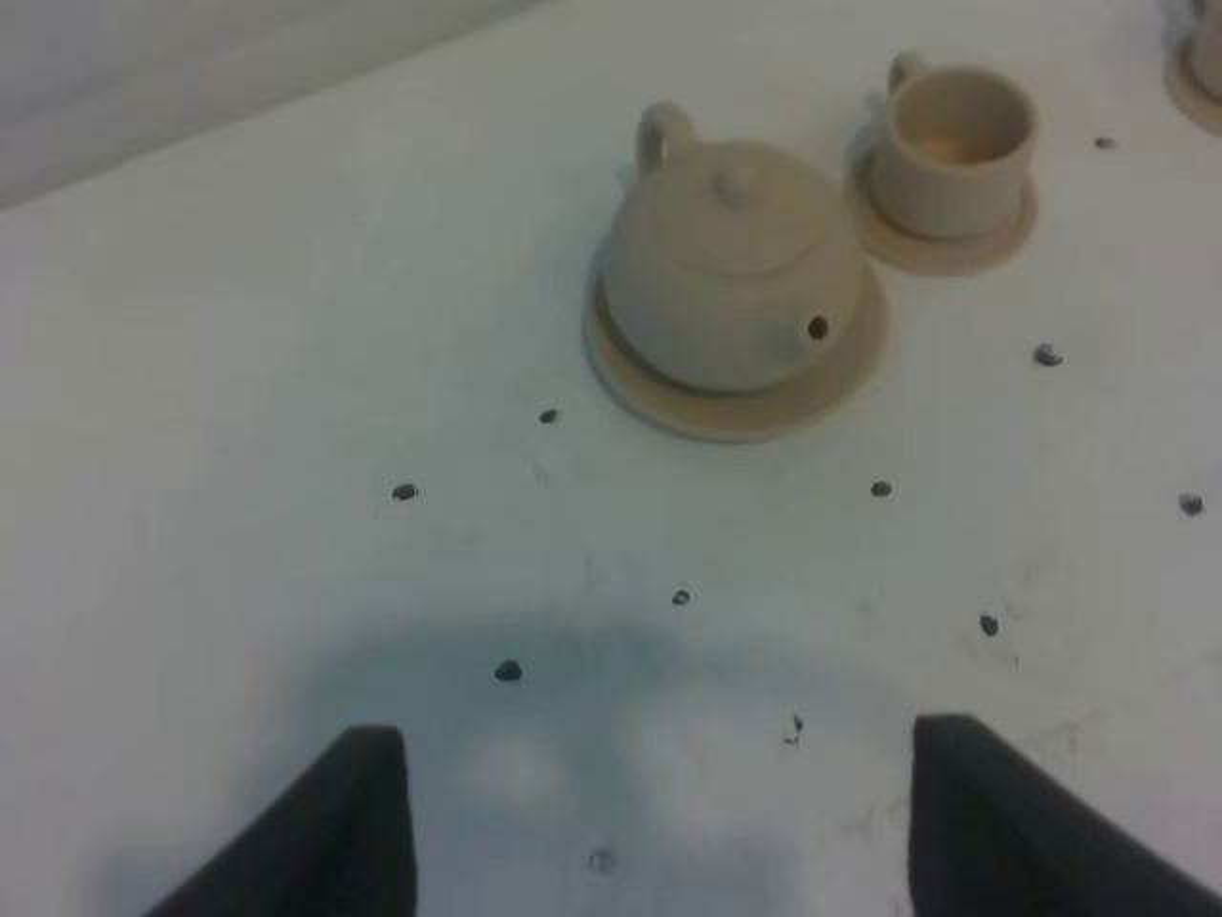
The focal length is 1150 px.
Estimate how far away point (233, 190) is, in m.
0.468
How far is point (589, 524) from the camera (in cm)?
38.9
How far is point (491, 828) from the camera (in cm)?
33.9
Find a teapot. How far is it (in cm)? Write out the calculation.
Position in the image: (732, 256)
Edge pixels: (615, 218), (848, 319)
Size in the image = √((848 − 615)² + (319 − 218)²) = 254 px
True size ≈ 8.3 cm
Depth = focal length × true size ÷ size in the image = 1150 × 8.3 ÷ 254 = 37.6 cm
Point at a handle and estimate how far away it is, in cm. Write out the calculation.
Position in the image: (669, 132)
Edge pixels: (636, 147), (689, 117)
Size in the image = √((689 − 636)² + (147 − 117)²) = 61 px
True size ≈ 2.3 cm
Depth = focal length × true size ÷ size in the image = 1150 × 2.3 ÷ 61 = 43.4 cm
